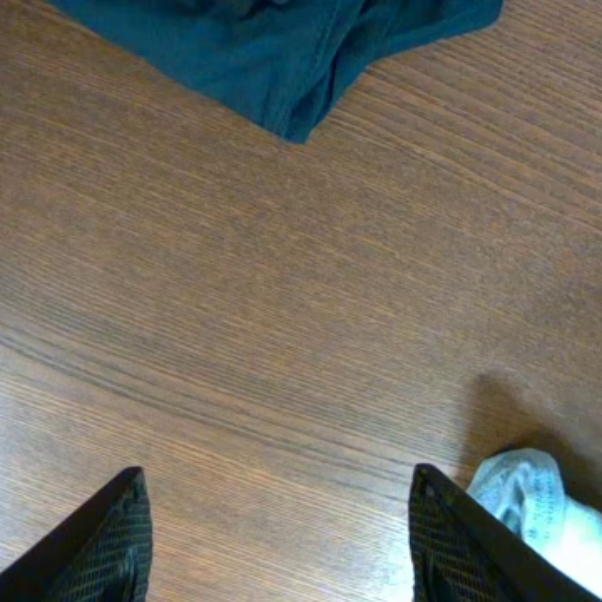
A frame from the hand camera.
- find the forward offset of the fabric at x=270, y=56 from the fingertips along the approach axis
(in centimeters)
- About 16.5cm
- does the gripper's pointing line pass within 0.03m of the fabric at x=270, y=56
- Nope
